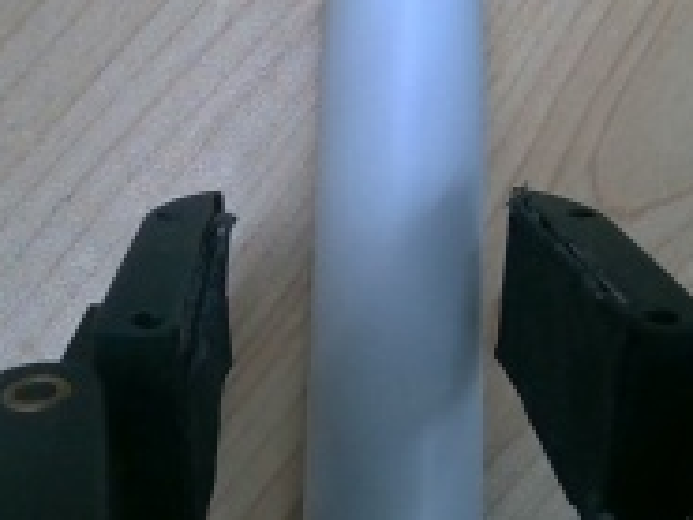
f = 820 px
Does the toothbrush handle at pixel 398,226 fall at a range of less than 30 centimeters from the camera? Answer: yes
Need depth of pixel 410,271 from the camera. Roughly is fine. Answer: 11 centimeters
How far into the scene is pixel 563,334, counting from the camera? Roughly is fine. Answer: 9 centimeters
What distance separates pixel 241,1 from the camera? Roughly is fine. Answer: 13 centimeters
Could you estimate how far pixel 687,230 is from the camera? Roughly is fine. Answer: 14 centimeters
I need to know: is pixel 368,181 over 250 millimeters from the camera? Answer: no
